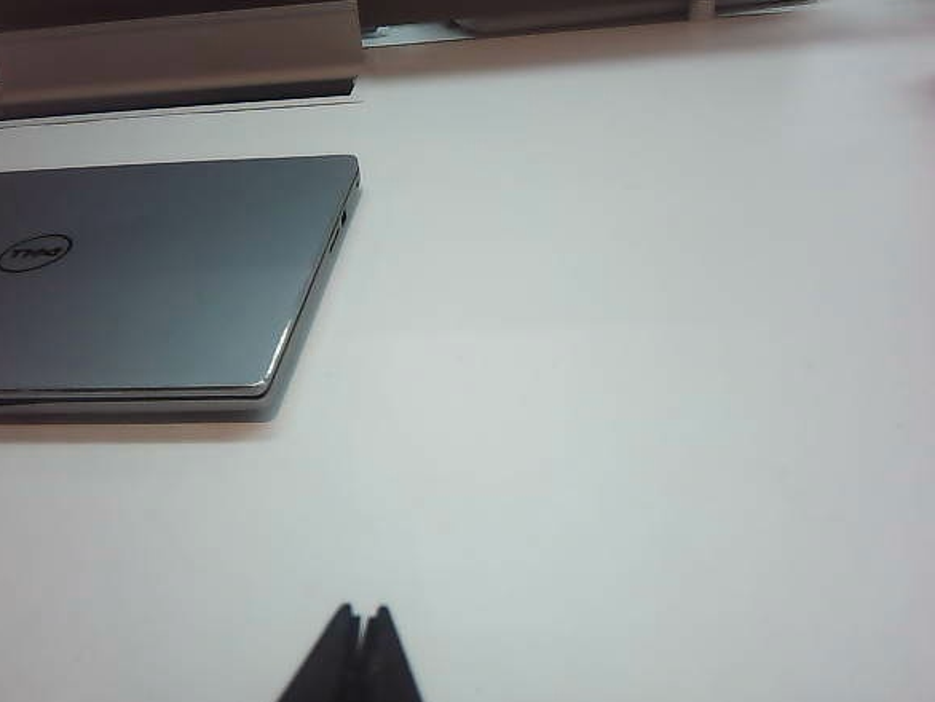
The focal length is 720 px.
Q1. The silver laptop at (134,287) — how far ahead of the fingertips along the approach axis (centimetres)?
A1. Approx. 25.8 centimetres.

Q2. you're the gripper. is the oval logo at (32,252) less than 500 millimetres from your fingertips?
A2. Yes.

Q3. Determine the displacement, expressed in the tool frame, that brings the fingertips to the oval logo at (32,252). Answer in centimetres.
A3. 21.6 centimetres to the left, then 8.0 centimetres down, then 30.1 centimetres forward.

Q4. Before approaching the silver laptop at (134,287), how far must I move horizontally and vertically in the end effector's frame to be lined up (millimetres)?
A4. 144 millimetres to the left, then 78 millimetres down.

